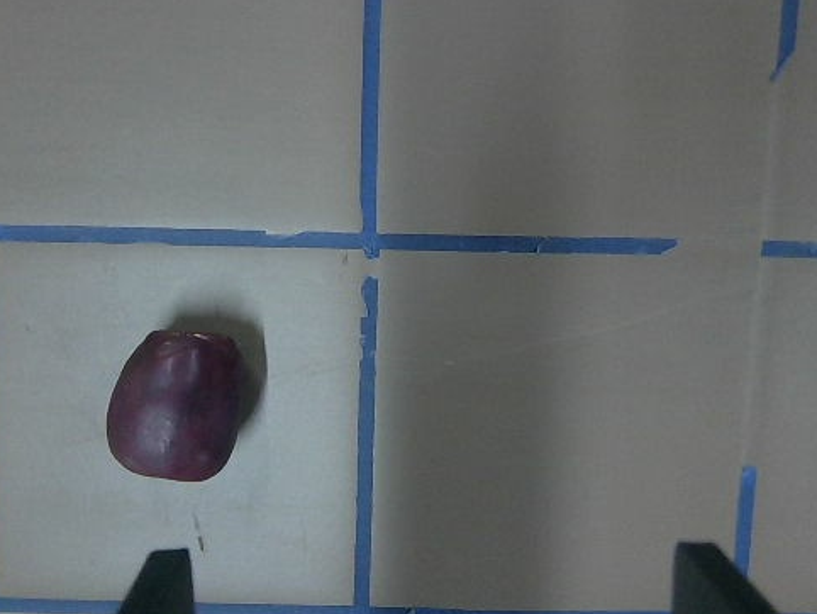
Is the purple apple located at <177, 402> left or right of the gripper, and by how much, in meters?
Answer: Left by 0.117 m
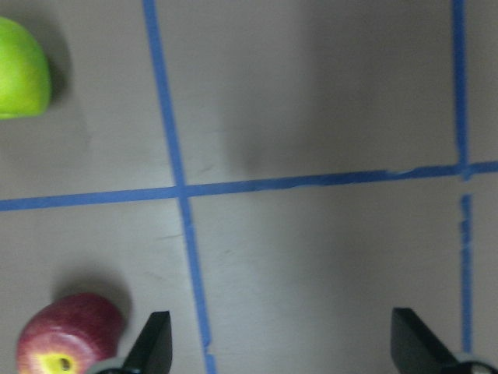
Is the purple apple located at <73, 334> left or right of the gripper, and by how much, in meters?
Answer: Left by 0.157 m
